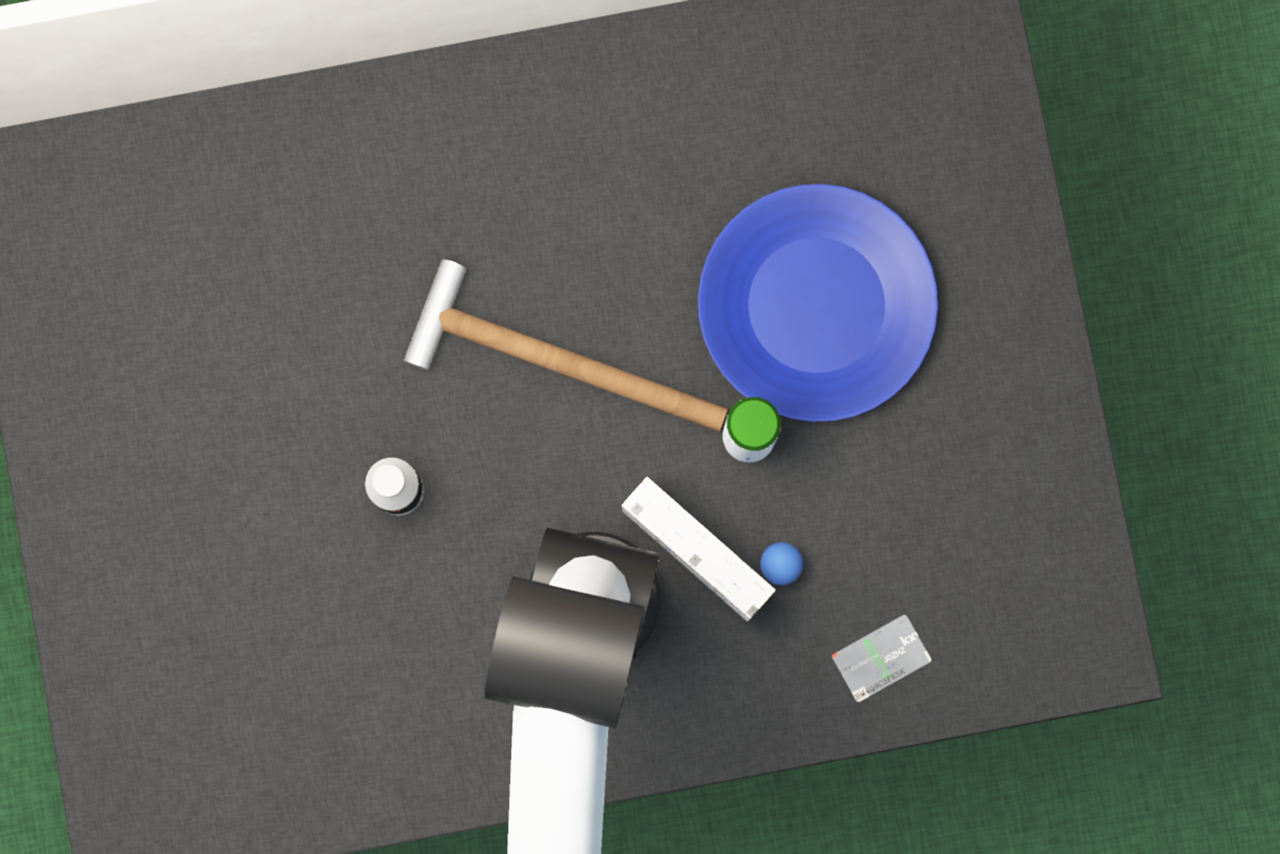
Q1. distance camera the box at (697,549)
Use feet. Roughly is fine. Spell it out.
A1. Nine feet.

Q2. How far into the scene is the card at (881,658), counting from the camera (feet)? Roughly is fine. Spell it out.
A2. Ten feet.

Q3. In this picture, how far from the camera is the can at (751,429) (feet)? Roughly is fine. Spell it out.
A3. Nine feet.

Q4. From where this photo was taken, how far away is the plate at (818,302) (feet)? Roughly is fine. Spell it out.
A4. Ten feet.

Q5. Estimate how far from the lens the surface at (1228,237) is. Use feet. Roughly is fine. Spell it out.
A5. Twelve feet.

Q6. What is the distance between the camera and the surface at (895,757) (feet)? Roughly is fine. Spell it out.
A6. Twelve feet.

Q7. In this image, is the surface at (225,540) over 5 feet away from the camera? Return a boolean.
A7. True

